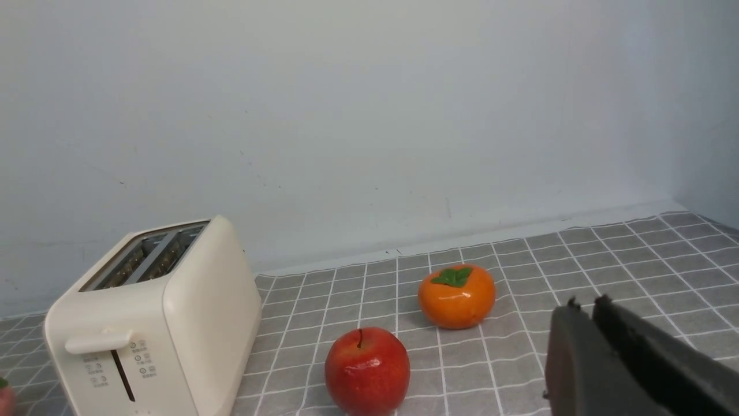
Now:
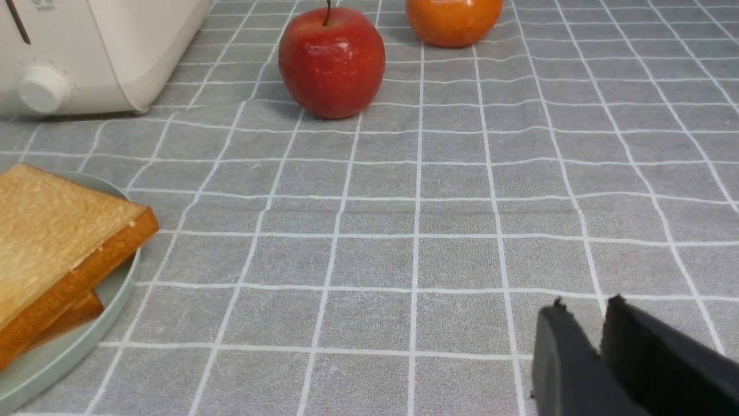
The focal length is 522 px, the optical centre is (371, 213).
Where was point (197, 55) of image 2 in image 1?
[255, 364]
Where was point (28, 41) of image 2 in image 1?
[133, 400]
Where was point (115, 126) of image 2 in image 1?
out of view
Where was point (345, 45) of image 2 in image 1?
[377, 364]
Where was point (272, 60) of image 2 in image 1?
[316, 363]
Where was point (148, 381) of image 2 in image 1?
out of view
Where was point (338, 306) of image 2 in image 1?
out of view
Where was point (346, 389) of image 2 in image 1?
out of view
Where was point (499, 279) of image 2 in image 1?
out of view
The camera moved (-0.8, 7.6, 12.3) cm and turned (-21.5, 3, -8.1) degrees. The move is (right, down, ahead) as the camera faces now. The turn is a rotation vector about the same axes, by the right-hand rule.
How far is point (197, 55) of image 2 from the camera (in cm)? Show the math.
In image 1: (255, 364)
Lens distortion: small
Without the rotation = (255, 364) rotated by (21.5, -3, 8.1) degrees = (224, 146)
Parallax in y = 146 - 55 = 91 px
Pixels from centre = 146 - 213 = -67 px
Depth = (focal length * move down - pixels from centre * move ahead) / parallax = (522 * 7.6 - (-67) * 12.3) / 91 = (3967.2 - (-824.1)) / 91 = 4791.3 / 91 = 52.7 cm
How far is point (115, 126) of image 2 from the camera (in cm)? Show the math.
In image 1: out of view, so can't triangulate
Estimated depth: about 43.3 cm
